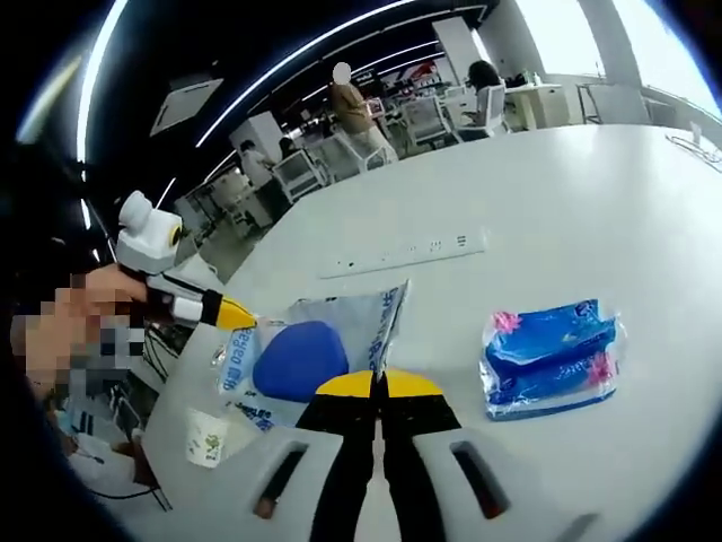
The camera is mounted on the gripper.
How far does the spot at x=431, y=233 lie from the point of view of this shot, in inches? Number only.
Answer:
15.6
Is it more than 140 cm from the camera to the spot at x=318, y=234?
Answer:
No
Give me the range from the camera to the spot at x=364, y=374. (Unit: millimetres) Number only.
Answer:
102
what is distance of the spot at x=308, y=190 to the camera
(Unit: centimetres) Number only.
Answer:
271.5
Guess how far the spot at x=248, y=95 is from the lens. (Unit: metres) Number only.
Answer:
3.396
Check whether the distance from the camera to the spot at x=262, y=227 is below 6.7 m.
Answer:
Yes
